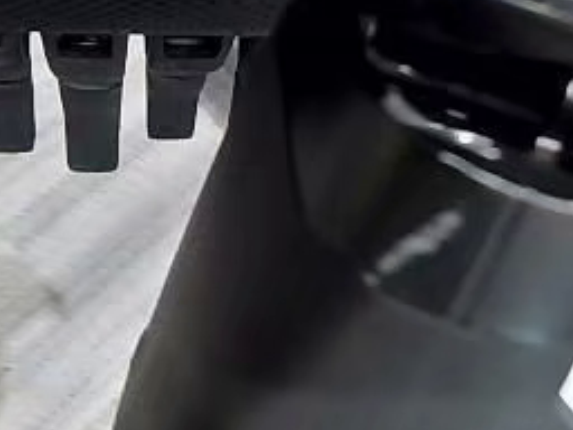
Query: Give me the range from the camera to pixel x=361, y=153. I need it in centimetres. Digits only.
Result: 7.5
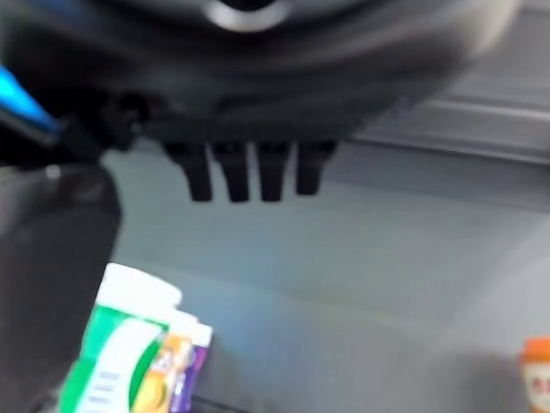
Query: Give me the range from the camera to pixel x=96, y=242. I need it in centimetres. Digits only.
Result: 6.8
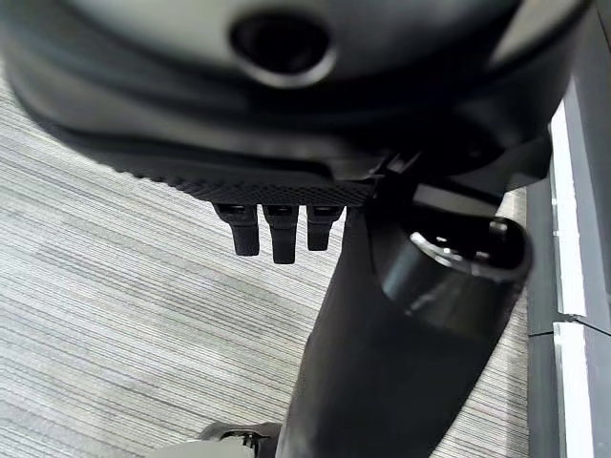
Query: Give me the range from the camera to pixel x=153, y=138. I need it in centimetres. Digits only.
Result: 6.1
